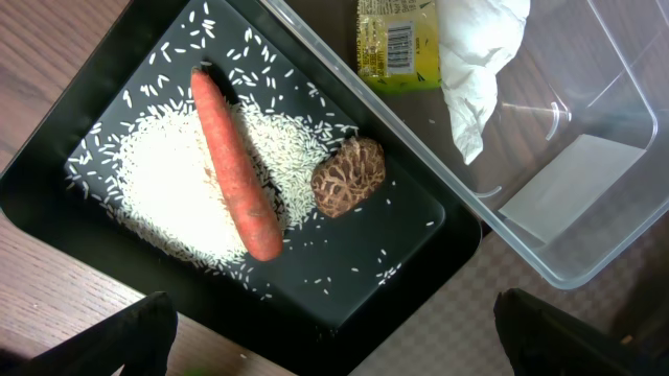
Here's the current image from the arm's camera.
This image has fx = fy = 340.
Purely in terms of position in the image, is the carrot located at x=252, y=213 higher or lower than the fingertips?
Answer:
higher
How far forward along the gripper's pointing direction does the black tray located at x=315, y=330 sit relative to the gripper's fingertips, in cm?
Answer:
15.0 centimetres
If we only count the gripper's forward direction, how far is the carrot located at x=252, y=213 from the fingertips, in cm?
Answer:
12.7 centimetres
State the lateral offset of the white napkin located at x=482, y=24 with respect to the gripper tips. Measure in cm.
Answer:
9.4 centimetres to the right
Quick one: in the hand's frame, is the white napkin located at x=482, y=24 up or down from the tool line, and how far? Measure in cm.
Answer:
7.2 centimetres up
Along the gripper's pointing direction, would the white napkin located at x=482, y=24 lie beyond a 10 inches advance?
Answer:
no
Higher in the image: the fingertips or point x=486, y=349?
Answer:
the fingertips
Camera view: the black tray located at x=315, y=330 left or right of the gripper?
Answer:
left
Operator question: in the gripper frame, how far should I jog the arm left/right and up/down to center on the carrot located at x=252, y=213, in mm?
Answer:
56 millimetres to the left, 44 millimetres down
